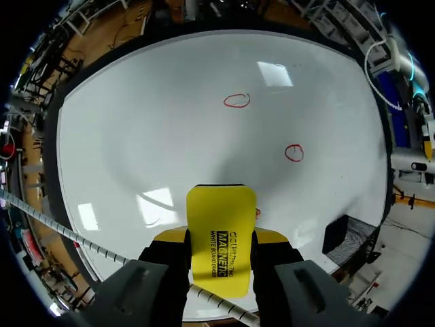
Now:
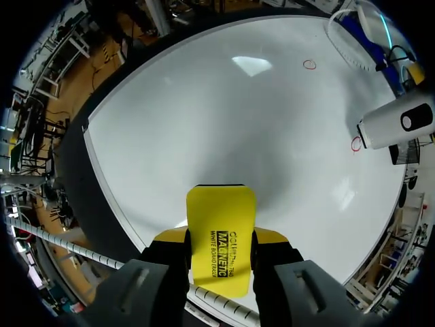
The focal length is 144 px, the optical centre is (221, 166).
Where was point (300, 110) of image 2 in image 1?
[173, 153]
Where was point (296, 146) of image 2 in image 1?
[151, 185]
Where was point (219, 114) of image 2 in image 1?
[112, 137]
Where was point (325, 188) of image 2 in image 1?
hidden
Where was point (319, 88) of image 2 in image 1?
[222, 135]
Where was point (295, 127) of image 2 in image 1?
[158, 168]
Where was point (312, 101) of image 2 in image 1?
[197, 148]
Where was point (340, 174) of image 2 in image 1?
hidden
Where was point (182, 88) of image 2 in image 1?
[105, 104]
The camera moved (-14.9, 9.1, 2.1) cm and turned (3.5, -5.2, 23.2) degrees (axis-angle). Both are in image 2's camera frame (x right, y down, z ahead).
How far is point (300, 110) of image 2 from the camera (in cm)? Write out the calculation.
Same point in image 1: (173, 153)
Lens distortion: too large to triangulate
Estimated depth ~ 15.8 cm
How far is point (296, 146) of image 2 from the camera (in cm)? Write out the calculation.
Same point in image 1: (151, 185)
Lens distortion: too large to triangulate
Estimated depth ~ 15.6 cm
